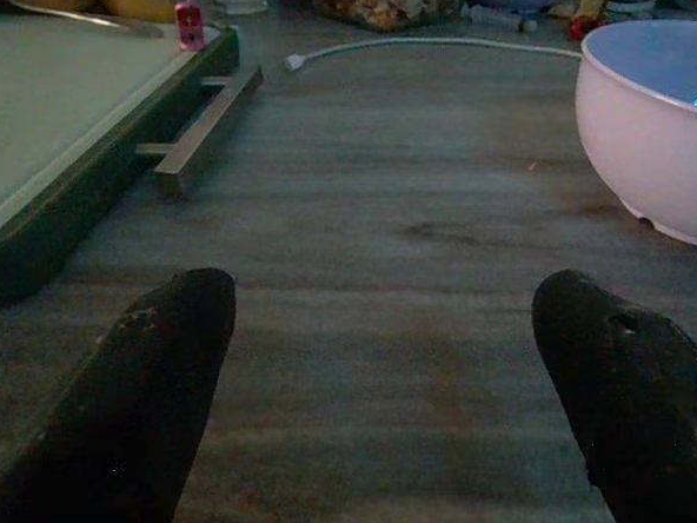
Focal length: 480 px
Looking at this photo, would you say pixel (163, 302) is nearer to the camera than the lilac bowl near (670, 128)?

yes

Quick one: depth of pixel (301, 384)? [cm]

13.4 centimetres

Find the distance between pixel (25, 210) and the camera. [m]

0.158 metres

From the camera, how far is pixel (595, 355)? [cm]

7.4 centimetres

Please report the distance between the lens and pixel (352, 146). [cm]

25.0 centimetres

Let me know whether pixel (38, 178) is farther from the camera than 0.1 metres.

yes

